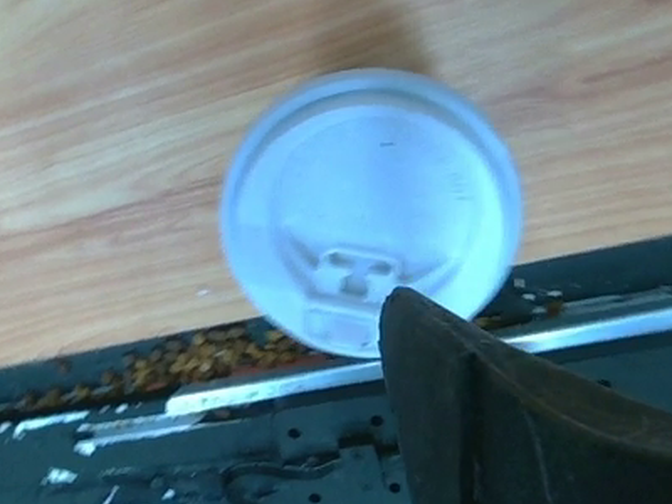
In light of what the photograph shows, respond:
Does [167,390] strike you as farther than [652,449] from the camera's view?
Yes

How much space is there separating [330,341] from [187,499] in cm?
20.4

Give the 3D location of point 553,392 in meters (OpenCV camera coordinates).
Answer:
(0.026, 0.017, 0.094)

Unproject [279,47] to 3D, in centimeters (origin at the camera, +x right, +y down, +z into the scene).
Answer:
(-2.3, -8.4, 29.4)

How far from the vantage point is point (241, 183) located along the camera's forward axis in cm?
21.2

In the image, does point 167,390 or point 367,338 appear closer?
point 367,338

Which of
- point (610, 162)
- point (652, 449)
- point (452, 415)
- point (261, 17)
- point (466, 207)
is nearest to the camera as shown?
point (652, 449)

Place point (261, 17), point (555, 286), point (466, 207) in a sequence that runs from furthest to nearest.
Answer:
point (555, 286), point (261, 17), point (466, 207)

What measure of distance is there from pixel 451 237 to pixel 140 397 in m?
0.220

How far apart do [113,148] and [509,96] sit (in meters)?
0.169

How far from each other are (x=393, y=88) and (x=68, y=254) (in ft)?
0.645

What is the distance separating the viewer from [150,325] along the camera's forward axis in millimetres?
346

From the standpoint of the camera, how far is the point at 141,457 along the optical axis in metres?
0.379

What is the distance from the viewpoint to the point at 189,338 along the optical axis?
1.216 feet

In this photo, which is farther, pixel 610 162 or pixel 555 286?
pixel 555 286

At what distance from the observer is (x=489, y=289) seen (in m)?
0.224

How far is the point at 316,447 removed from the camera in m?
0.370

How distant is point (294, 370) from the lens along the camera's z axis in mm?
363

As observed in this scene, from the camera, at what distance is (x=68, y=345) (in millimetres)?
351

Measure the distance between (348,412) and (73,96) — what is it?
198 millimetres

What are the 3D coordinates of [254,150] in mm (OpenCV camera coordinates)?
(-25, -30, 214)

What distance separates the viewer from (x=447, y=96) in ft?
0.683

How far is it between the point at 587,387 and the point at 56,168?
0.896 ft
